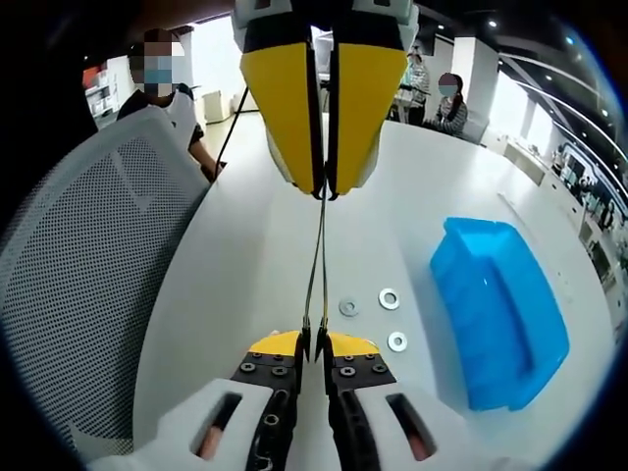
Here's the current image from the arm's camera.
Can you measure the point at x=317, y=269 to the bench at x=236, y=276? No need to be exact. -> Approximately 0.07 m
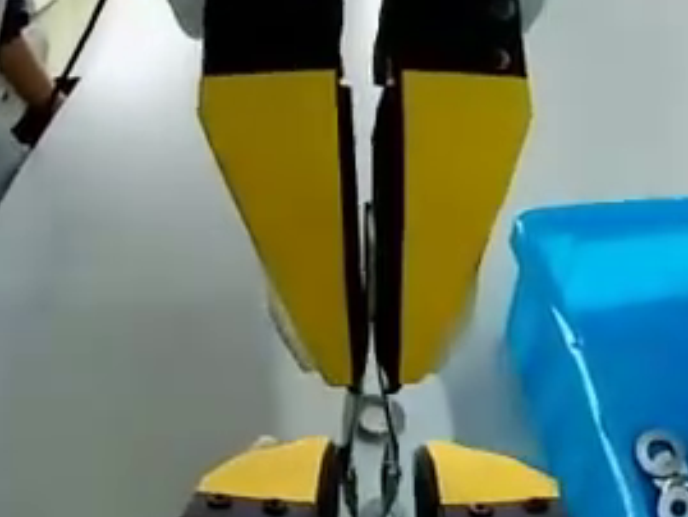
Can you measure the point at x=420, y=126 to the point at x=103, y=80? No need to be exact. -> Approximately 0.37 m
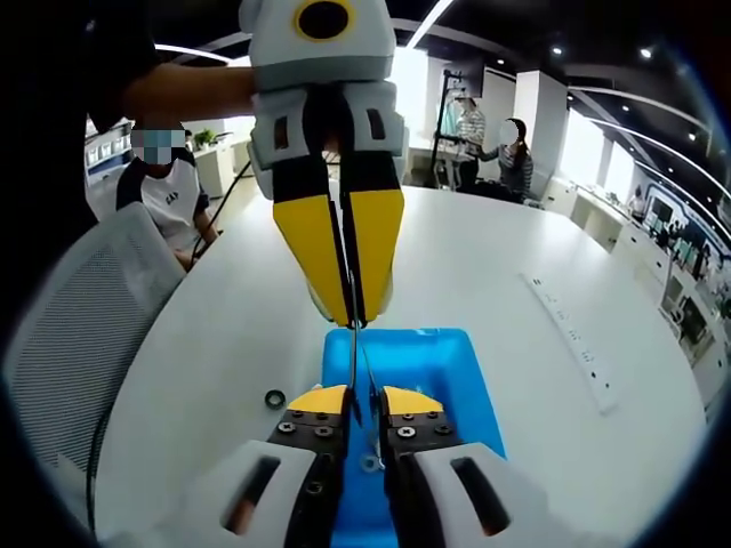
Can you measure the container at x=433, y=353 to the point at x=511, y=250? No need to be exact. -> Approximately 0.36 m
